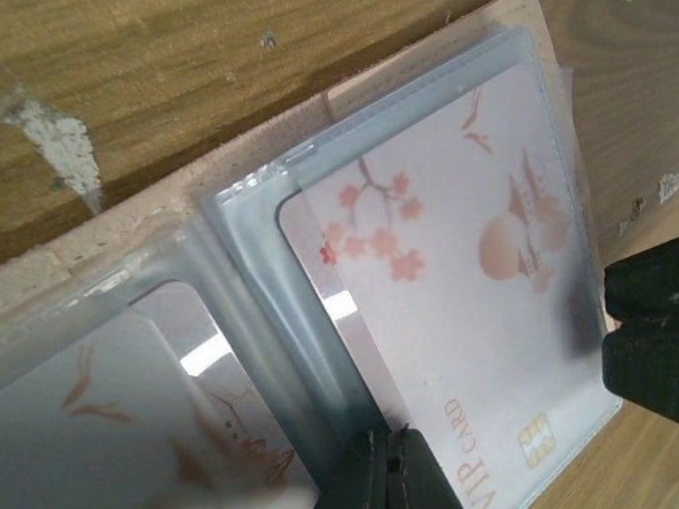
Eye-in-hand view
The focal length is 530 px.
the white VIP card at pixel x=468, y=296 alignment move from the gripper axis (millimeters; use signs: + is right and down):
15, -27
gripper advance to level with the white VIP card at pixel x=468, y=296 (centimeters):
1.4
